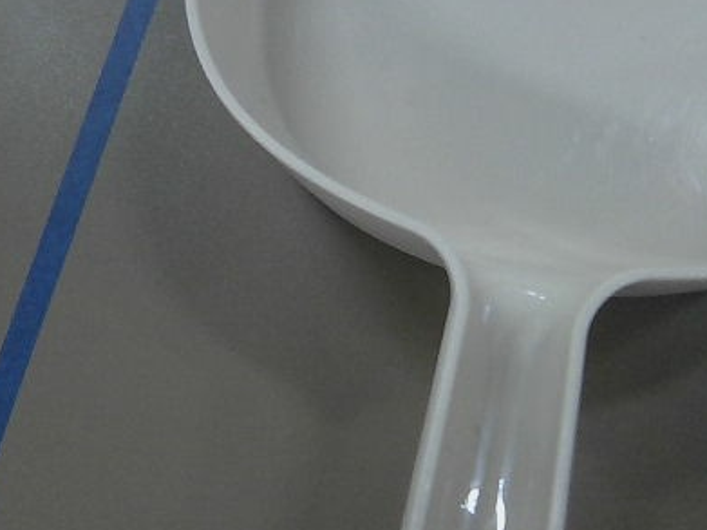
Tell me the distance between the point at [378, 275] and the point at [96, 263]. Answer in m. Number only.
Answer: 0.089
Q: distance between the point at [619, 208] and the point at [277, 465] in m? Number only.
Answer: 0.128
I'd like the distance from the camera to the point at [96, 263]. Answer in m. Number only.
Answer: 0.264
